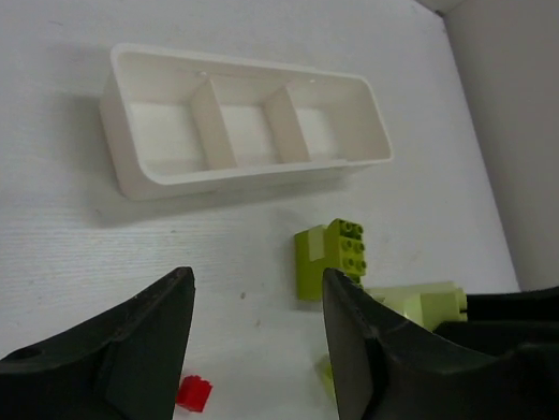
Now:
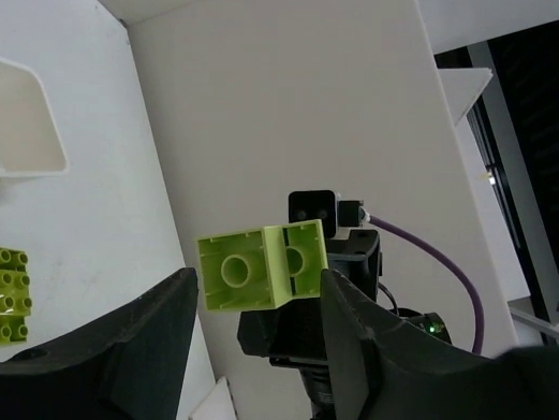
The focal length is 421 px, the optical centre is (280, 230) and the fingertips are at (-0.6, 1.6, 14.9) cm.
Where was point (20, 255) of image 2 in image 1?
[358, 227]
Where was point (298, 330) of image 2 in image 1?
out of view
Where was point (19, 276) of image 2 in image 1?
[357, 243]
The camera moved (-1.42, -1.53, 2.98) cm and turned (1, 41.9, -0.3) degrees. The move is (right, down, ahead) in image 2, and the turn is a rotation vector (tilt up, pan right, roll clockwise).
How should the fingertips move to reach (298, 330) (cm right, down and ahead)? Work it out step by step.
Match in image 1: out of view, so can't triangulate
Depth: about 27.0 cm
Right of the camera = (x - centre x) * depth / focal length = (298 - 280) * 27.0 / 421 = 1.2 cm
Down from the camera = (y - centre y) * depth / focal length = (330 - 230) * 27.0 / 421 = 6.4 cm
Offset = (right, down, depth) - fingertips = (1.2, 6.4, 27.0) - (-0.6, 1.6, 14.9) = (1.8, 4.8, 12.1) cm
Between the fingers? no
